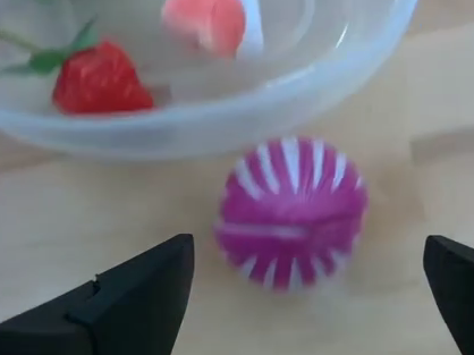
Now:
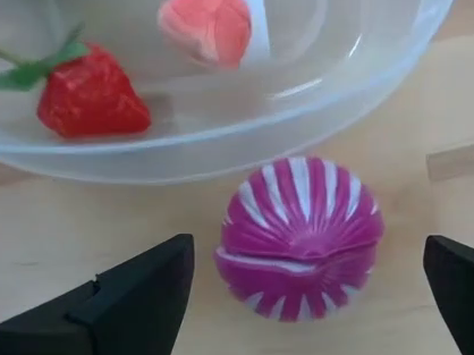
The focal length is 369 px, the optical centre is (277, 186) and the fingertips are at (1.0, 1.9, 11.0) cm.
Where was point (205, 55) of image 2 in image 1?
[203, 44]
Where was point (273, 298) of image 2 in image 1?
[266, 261]
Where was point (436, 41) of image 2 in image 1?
[414, 32]
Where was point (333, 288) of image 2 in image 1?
[322, 253]
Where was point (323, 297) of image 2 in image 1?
[312, 262]
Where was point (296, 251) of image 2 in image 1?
[286, 218]
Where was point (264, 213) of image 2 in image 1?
[257, 186]
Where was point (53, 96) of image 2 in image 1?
[68, 80]
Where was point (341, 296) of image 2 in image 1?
[330, 262]
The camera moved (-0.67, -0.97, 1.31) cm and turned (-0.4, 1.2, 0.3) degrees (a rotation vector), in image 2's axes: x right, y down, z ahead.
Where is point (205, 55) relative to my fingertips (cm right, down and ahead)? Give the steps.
Match in image 1: (203, 44)
Lens distortion: small
With the camera's turn undone = (203, 44) rotated by (0.4, -1.2, -0.3) degrees = (194, 41)
Shift in y = 41 - 55 = -14 px
Pixels from centre = 41 - 186 = -145 px
Depth = (focal length · move down - pixels from centre · move ahead) / shift = (369 · (-0.97) - (-145) · 1.31) / (-14) = (-357.93 - (-189.95)) / (-14) = -167.98 / (-14) = 12.0 cm
Right of the camera = (x - centre x) · depth / focal length = (205 - 277) · 12.0 / 369 = -2.3 cm
Down from the camera = (y - centre y) · depth / focal length = (55 - 186) · 12.0 / 369 = -4.3 cm
From the fingertips = (right, down, depth) - fingertips = (-2.3, -4.3, 12.0) - (1.0, 1.9, 11.0) = (-3.3, -6.2, 1.0) cm
Would the fingertips close on that exact spot? no
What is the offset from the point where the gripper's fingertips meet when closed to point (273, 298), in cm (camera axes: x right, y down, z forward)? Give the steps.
Match in image 1: (266, 261)
Lens distortion: small
With the camera's turn undone = (266, 261) rotated by (0.4, -1.2, -0.3) degrees = (259, 258)
Shift in y = 258 - 298 = -40 px
Pixels from centre = 258 - 186 = 72 px
Depth = (focal length · move down - pixels from centre · move ahead) / shift = (369 · (-0.97) - 72 · 1.31) / (-40) = (-357.93 - 94.32) / (-40) = -452.25 / (-40) = 11.3 cm
Right of the camera = (x - centre x) · depth / focal length = (273 - 277) · 11.3 / 369 = -0.1 cm
Down from the camera = (y - centre y) · depth / focal length = (298 - 186) · 11.3 / 369 = 3.4 cm
From the fingertips = (right, down, depth) - fingertips = (-0.1, 3.4, 11.3) - (1.0, 1.9, 11.0) = (-1.1, 1.5, 0.3) cm
Would the fingertips close on that exact spot? maybe
